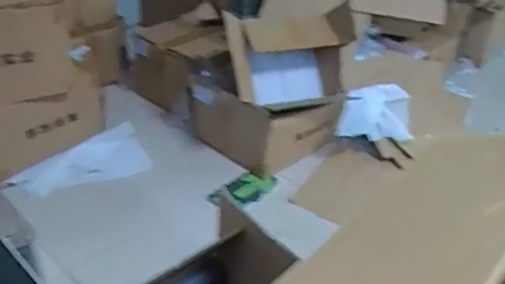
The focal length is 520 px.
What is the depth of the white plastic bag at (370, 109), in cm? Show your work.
Endpoints: (335, 134), (411, 134)
Physical size ≈ 28.2 cm
Apparent size = 411 - 335 = 76 px
Depth = focal length * physical size / apparent size = 520 * 28.2 / 76 = 192.9 cm
